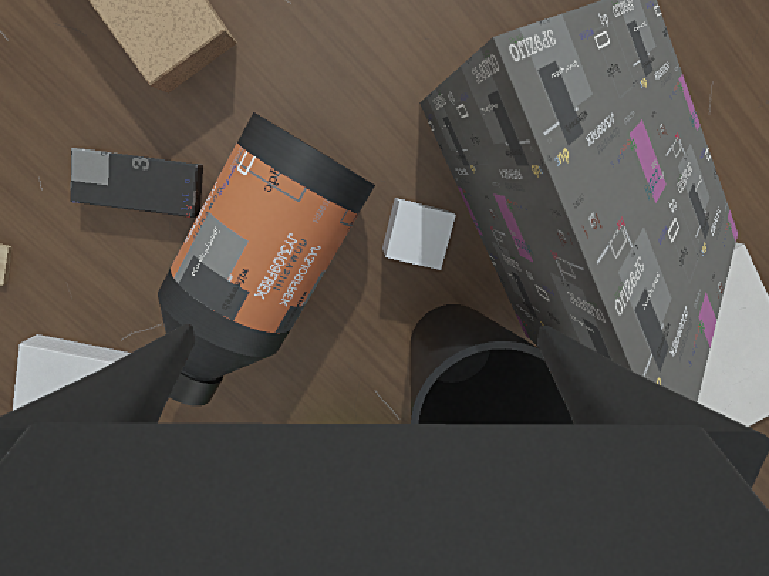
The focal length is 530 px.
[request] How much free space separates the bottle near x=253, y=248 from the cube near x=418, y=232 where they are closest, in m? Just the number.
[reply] 0.014
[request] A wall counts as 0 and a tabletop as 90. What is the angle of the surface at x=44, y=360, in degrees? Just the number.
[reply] 90
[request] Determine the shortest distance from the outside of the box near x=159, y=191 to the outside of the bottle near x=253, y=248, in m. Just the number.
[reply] 0.011
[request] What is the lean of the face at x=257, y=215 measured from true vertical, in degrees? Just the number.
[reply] 80
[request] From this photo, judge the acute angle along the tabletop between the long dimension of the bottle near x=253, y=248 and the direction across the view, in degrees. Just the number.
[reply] 59
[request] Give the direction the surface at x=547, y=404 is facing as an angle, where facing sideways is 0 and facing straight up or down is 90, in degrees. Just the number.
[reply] 6
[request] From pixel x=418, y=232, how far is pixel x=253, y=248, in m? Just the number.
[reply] 0.080
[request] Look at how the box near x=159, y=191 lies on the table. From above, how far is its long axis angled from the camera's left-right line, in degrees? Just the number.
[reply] 8
